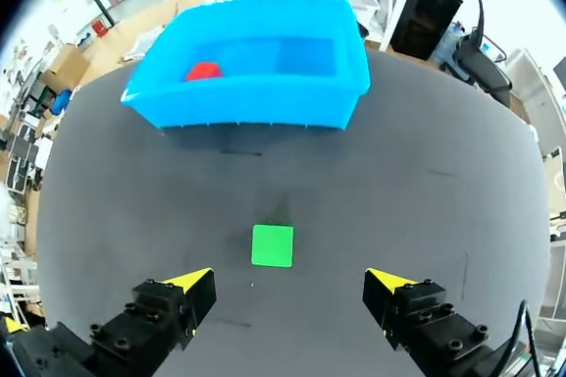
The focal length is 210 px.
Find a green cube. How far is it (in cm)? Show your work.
Pixel: (272, 244)
Edge pixels: (253, 245), (293, 247)
Apparent size = √((293 − 253)² + (247 − 245)²) = 40 px
Actual size ≈ 2.9 cm
Depth = focal length × actual size / apparent size = 210 × 2.9 / 40 = 15.2 cm
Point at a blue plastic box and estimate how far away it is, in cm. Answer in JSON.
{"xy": [288, 53], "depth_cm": 21.1}
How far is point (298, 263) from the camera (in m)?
0.168
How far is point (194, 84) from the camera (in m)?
0.126
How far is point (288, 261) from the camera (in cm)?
14.2
